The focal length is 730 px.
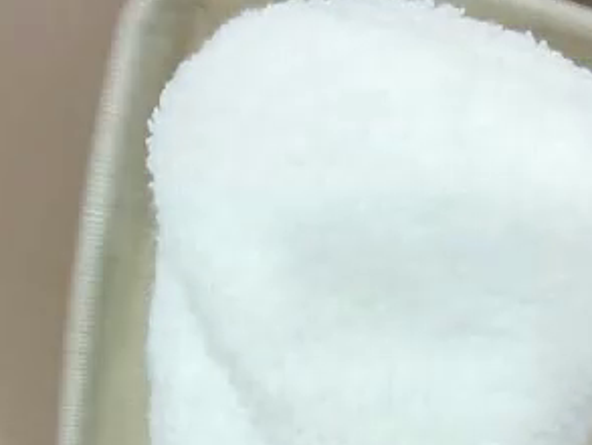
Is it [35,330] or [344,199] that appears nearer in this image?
[344,199]

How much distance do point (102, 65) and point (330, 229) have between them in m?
0.23

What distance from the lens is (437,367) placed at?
0.08m

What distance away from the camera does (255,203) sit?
86mm

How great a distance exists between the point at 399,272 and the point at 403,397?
15 mm

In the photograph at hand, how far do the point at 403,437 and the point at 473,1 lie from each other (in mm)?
138

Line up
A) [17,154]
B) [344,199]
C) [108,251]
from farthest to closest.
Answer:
[17,154], [108,251], [344,199]

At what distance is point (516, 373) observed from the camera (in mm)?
84

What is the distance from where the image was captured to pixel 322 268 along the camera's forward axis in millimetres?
85

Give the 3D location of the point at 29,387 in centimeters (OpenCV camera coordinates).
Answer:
(-12.2, 7.2, 31.3)

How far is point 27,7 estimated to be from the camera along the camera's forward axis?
0.28m

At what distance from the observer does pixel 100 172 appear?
17.7 centimetres

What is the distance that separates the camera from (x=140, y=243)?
0.640ft

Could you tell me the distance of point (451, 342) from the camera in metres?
0.08

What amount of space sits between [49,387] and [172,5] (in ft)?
0.66

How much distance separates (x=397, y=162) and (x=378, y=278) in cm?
1.3

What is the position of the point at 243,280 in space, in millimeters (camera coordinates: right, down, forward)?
(-6, 7, 87)

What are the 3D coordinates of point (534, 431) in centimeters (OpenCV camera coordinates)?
(2.9, 2.5, 8.5)

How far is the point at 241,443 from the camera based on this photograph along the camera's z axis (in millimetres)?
90

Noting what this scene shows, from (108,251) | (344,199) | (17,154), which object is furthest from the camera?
(17,154)

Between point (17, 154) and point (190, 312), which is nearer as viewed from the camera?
point (190, 312)

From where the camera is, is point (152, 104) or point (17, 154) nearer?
point (152, 104)
